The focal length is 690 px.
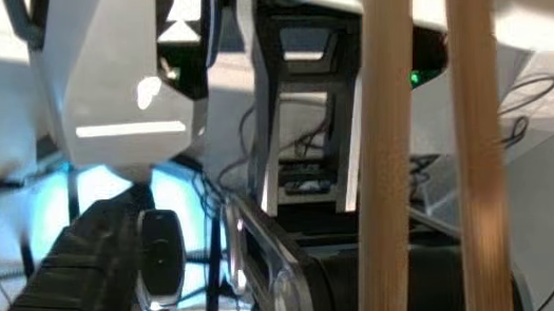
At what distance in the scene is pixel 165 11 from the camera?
678 mm

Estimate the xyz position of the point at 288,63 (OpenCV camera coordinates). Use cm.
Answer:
(0.9, -8.9, 70.2)

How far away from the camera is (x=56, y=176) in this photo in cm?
139.0

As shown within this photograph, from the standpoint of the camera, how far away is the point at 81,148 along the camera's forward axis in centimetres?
82.1

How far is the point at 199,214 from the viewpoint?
154.7 cm

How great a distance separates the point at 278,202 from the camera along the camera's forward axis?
74.2cm

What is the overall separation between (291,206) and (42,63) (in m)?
0.286

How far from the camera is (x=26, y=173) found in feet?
4.475

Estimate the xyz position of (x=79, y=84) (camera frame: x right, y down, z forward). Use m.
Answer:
(-0.197, -0.068, 0.706)

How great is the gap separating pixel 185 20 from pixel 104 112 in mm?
142

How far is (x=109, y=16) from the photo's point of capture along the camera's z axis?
62.0 centimetres

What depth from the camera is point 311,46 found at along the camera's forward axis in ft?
2.282

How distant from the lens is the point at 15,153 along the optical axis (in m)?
1.295

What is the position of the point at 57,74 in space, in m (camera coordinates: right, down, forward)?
(-0.216, -0.077, 0.698)
